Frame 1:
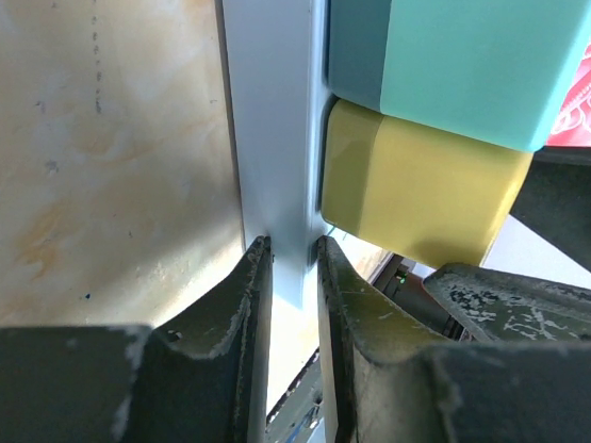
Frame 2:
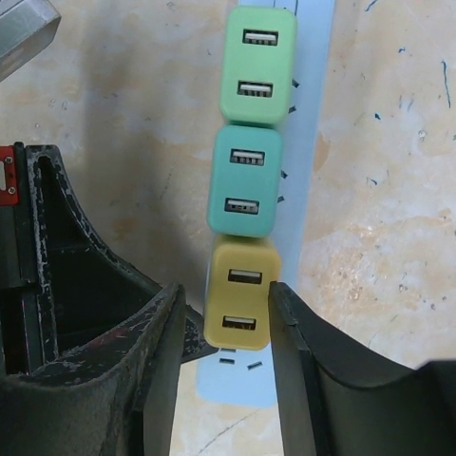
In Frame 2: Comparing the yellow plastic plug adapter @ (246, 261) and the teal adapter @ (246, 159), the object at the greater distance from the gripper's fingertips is the teal adapter.
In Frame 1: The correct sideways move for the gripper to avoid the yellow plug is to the left.
